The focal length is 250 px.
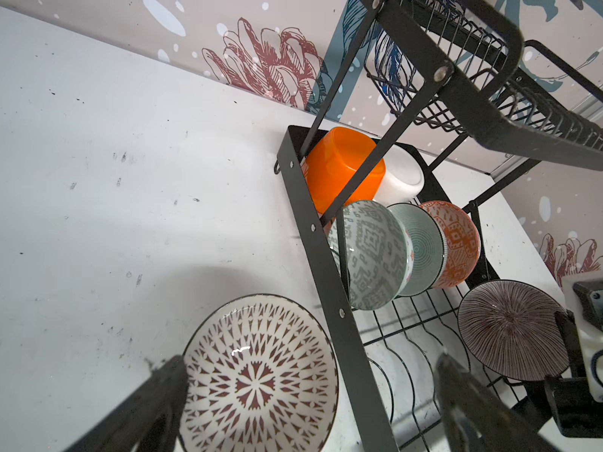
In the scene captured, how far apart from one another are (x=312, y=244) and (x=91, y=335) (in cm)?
21.8

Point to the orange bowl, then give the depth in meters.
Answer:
[340,168], 0.317 meters

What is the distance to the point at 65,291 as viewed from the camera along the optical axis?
0.761 feet

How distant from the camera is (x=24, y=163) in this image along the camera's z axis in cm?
27.2

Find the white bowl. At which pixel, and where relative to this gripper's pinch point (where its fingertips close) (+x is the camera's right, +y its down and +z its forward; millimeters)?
[403,176], offset (162, -123, 306)

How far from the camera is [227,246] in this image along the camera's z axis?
1.019ft

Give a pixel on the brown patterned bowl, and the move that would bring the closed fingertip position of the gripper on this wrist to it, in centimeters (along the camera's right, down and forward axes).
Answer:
(258, 379), offset (-3.9, 7.4, 12.6)

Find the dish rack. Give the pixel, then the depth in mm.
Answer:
(323, 266), 283 mm

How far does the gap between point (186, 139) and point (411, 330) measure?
0.41m

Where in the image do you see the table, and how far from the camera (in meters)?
[86, 196], 0.279 meters

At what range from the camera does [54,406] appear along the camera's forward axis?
0.642 ft

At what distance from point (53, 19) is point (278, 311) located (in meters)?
0.56

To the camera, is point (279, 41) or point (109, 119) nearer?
point (109, 119)

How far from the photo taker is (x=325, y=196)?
34.6cm

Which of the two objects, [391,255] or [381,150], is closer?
[381,150]

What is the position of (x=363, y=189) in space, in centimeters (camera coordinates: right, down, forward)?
(8.3, -4.6, 33.6)

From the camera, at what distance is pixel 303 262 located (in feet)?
1.12

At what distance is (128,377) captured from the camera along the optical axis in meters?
0.22

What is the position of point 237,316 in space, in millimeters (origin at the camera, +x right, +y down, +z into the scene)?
(-53, 71, 217)

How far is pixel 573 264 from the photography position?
1.977 ft

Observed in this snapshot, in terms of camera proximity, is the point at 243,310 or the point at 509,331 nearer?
the point at 243,310

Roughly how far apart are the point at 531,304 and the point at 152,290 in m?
0.44
